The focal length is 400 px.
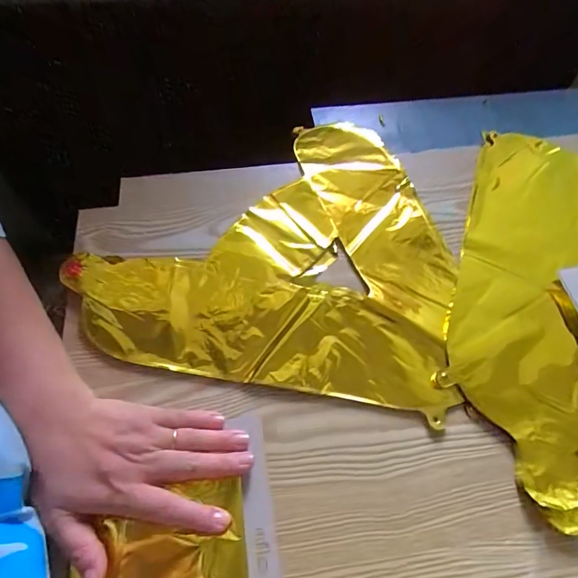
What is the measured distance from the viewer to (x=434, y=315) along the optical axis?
1.256 feet

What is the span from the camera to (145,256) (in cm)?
41.2

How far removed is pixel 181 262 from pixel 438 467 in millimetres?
306

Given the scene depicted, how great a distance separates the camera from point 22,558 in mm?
226

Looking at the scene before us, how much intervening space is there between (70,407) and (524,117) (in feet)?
2.22

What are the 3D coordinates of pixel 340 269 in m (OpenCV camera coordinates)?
(0.053, -0.021, 0.409)

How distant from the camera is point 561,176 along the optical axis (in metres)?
0.47

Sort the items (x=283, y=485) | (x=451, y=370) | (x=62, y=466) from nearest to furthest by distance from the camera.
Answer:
(x=62, y=466) → (x=283, y=485) → (x=451, y=370)

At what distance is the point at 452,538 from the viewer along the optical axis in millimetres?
300

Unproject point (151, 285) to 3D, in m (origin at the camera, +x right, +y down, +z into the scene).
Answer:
(-0.138, -0.004, 0.397)

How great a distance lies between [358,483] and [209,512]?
0.12 metres

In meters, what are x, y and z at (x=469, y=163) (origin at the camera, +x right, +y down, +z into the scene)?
(0.220, -0.154, 0.483)

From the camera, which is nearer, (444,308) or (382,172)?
(444,308)

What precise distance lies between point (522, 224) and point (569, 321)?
11.6cm

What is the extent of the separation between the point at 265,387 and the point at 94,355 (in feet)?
0.53

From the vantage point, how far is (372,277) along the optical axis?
402mm

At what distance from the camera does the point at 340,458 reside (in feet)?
1.07

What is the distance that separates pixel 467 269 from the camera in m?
0.41

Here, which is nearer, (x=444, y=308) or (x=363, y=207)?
(x=444, y=308)

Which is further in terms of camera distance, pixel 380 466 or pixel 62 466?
pixel 380 466

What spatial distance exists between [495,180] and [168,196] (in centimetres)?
38.8

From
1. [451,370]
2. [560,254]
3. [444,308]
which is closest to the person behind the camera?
[451,370]

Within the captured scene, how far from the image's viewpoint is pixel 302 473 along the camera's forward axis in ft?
1.05
